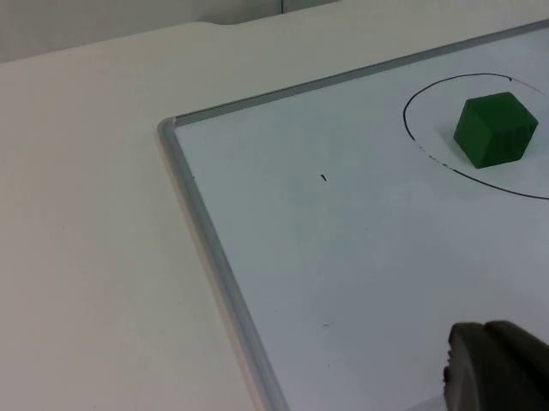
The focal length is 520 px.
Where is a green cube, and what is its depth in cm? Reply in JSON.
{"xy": [495, 128], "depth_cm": 49.3}
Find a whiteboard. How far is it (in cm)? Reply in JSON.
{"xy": [343, 258], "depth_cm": 46.0}
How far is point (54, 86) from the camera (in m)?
0.638
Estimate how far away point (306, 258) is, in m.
0.461
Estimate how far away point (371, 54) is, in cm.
67.4
